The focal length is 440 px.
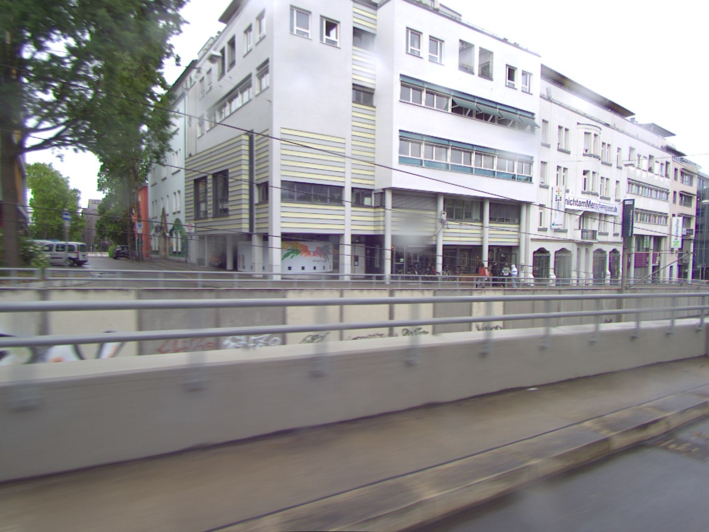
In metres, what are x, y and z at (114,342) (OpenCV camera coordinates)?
(-5.75, 1.75, 10.12)

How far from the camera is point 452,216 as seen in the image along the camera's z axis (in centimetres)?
3283

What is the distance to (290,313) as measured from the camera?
12658 mm

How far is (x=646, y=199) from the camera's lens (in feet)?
184

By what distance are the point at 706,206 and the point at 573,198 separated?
54.7 metres

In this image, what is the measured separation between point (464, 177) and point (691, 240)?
70377 millimetres

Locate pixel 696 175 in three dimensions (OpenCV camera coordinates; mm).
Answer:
(61326, -15592, 82194)

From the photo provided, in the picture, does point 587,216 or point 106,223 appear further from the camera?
point 106,223

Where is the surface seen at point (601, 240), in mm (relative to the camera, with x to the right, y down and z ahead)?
(25997, -2562, 47653)

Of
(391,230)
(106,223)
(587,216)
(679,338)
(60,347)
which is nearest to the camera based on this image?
(679,338)

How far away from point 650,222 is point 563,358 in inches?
2490

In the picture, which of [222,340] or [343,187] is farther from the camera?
[343,187]

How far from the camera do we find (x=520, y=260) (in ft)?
122

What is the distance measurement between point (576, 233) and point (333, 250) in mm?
23989

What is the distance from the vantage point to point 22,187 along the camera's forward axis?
35053 mm

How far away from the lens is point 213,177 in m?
30.0

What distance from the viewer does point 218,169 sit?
29.2 meters

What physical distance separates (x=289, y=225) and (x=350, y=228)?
435 centimetres

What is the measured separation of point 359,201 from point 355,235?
2.18 m

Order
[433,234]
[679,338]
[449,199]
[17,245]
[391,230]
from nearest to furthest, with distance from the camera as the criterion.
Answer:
1. [679,338]
2. [17,245]
3. [391,230]
4. [433,234]
5. [449,199]

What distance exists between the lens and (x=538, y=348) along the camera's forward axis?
515 cm

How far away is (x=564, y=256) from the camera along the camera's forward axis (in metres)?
42.6
